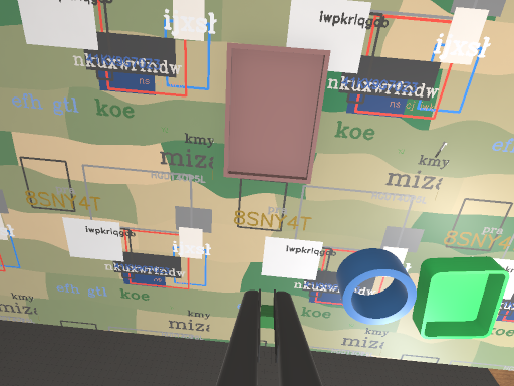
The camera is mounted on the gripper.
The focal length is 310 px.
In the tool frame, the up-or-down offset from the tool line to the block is 0.295 m down.
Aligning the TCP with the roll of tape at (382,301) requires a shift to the right.
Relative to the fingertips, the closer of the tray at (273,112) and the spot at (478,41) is the tray at (273,112).
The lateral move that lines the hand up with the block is 0.008 m to the right.
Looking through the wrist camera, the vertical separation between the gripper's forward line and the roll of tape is 0.261 m down.
